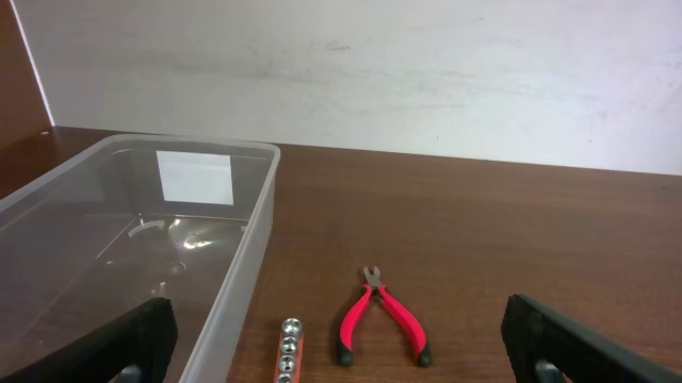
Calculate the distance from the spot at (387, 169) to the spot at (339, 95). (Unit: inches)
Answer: 5.9 in
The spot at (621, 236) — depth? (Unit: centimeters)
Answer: 44.2 cm
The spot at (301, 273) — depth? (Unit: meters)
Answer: 0.346 m
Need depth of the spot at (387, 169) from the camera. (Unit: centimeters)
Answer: 56.7 cm
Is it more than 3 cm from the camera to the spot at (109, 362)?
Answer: Yes
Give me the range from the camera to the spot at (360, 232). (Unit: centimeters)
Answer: 41.3 cm
